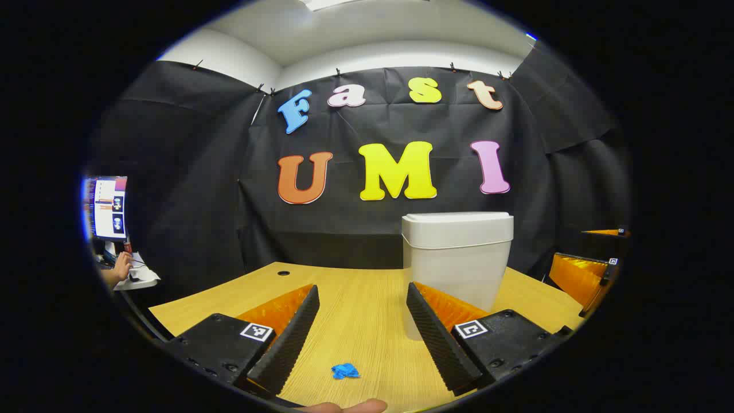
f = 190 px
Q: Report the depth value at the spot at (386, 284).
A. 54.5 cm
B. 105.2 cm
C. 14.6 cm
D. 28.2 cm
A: A. 54.5 cm
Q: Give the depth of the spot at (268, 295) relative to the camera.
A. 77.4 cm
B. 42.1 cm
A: B. 42.1 cm
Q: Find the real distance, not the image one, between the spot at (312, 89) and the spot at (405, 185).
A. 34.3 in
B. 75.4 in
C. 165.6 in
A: A. 34.3 in
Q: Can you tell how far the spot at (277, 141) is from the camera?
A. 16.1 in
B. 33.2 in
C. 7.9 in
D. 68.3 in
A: B. 33.2 in
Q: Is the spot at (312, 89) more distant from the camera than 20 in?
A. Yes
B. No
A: A. Yes
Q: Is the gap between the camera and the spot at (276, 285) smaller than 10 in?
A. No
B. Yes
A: A. No
